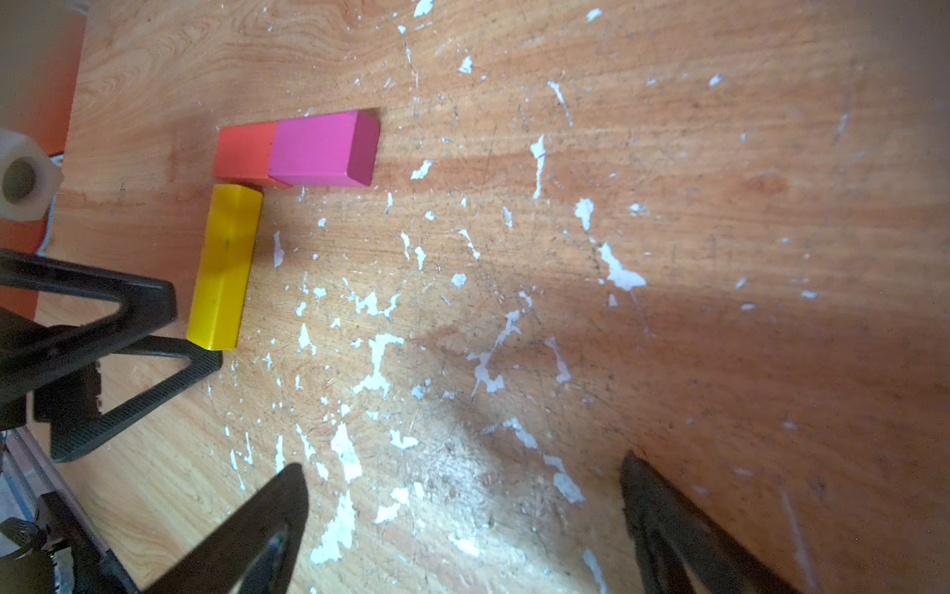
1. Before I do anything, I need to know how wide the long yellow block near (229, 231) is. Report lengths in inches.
1.2 in.
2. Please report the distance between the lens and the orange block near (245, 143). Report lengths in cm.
19.4 cm.
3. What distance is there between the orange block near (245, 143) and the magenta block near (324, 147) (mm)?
72 mm.
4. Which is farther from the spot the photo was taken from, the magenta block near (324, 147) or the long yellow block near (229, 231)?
The long yellow block.
